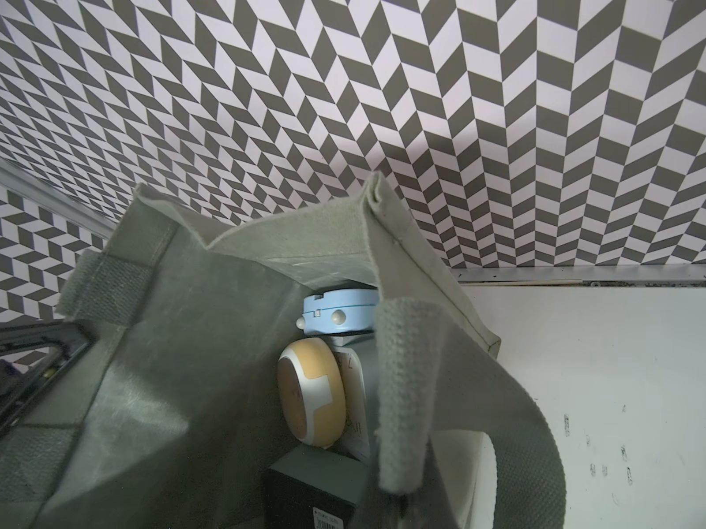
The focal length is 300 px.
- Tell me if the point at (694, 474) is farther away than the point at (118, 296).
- Yes
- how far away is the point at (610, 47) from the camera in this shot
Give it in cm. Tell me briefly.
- 18.3 cm or so.
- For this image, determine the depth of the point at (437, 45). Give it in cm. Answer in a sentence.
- I'd say 21.5 cm.
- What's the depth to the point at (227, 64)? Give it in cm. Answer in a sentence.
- The depth is 28.0 cm.
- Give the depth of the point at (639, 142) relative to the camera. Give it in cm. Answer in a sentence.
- It's roughly 22.3 cm from the lens.
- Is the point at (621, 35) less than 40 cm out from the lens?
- Yes
